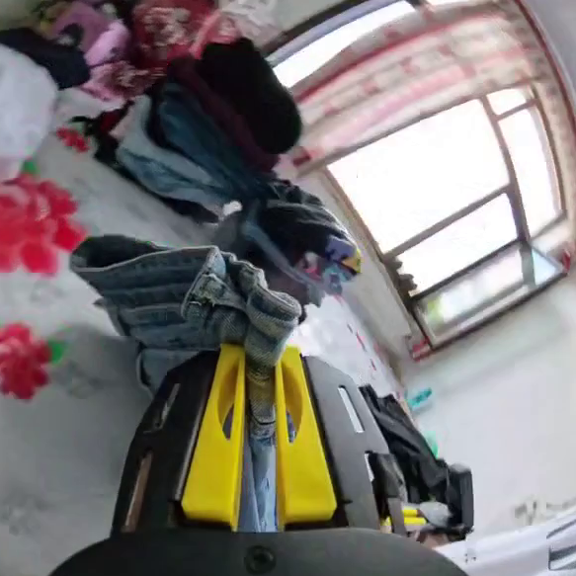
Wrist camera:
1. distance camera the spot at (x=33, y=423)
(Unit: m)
0.170
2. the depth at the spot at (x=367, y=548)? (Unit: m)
0.039
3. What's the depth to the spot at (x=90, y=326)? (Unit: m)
0.298
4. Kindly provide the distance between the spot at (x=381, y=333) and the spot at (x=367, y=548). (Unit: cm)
289.5
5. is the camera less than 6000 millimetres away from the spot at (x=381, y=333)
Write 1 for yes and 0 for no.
1
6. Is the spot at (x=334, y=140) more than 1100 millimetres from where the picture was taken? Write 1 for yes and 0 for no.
1
